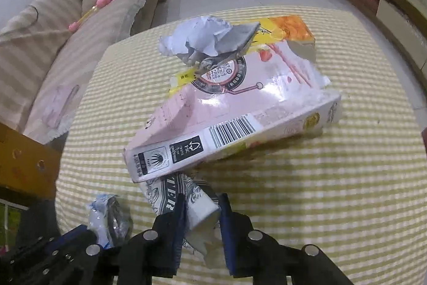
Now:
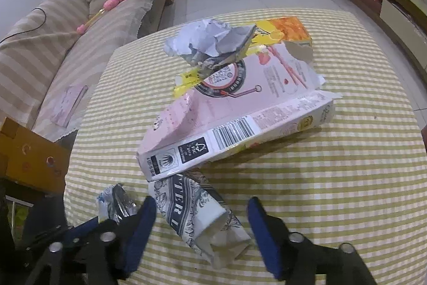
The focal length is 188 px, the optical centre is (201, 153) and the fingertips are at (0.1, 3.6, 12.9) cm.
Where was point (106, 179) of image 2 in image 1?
[98, 185]
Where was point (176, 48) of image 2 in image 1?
[171, 47]
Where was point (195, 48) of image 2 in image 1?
[192, 47]
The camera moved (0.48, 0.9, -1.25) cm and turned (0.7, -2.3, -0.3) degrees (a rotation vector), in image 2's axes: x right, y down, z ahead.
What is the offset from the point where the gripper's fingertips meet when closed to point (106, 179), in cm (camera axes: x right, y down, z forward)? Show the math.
In image 1: (98, 185)
Lens distortion: too large to triangulate
Depth ≈ 23.5 cm
Right of the camera ≈ -13.1 cm
Down from the camera ≈ 3.5 cm
Offset = (right, down, depth) − fingertips = (-13.1, 3.5, 23.5) − (0.1, 3.6, 12.9) = (-13.2, -0.1, 10.6) cm
Between the fingers? no
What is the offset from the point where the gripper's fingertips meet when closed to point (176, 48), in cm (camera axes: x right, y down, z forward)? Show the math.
In image 1: (171, 47)
Lens distortion: too large to triangulate
Depth ≈ 17.2 cm
Right of the camera ≈ -2.6 cm
Down from the camera ≈ -10.9 cm
Offset = (right, down, depth) − fingertips = (-2.6, -10.9, 17.2) − (0.1, 3.6, 12.9) = (-2.7, -14.5, 4.3) cm
Between the fingers? no
